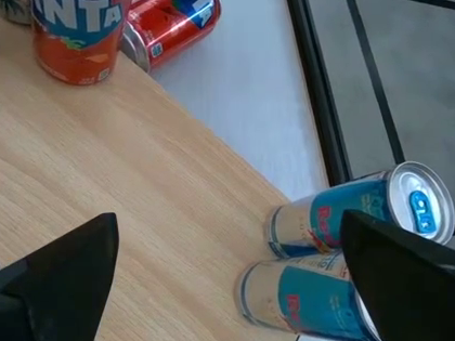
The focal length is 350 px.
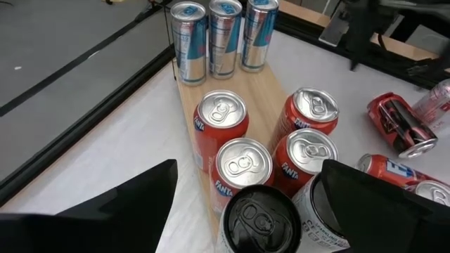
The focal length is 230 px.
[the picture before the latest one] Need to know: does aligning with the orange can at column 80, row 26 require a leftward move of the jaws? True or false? True.
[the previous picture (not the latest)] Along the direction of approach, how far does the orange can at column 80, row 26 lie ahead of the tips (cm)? Looks like 14.7 cm.
